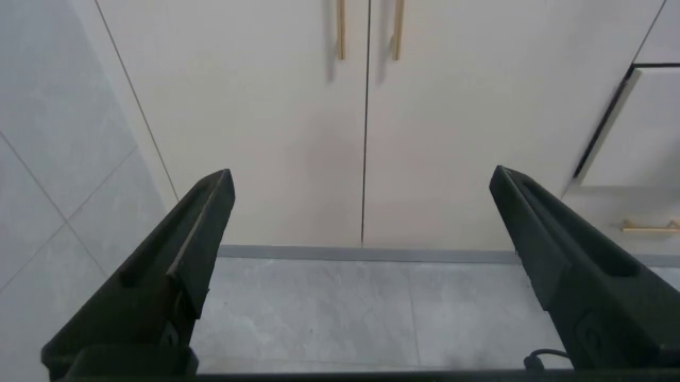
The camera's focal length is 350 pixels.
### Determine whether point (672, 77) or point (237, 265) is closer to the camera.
point (672, 77)

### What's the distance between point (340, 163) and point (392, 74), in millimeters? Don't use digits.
two hundred millimetres

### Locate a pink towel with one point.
not in the image

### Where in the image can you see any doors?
(468, 127)

